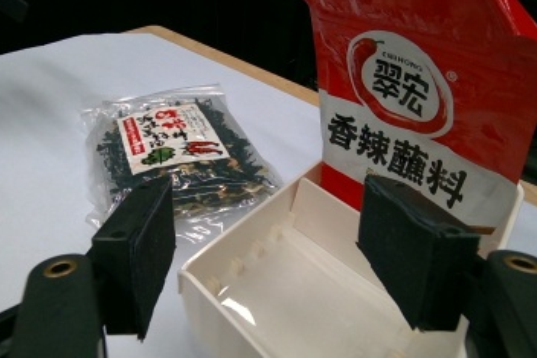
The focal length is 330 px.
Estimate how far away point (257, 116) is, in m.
0.458
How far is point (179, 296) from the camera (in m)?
0.256
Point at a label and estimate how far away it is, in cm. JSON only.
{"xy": [168, 134], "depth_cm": 36.7}
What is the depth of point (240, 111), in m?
0.464
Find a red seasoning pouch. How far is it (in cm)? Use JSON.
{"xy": [435, 61], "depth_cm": 17.5}
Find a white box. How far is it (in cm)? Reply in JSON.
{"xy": [286, 297], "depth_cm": 25.6}
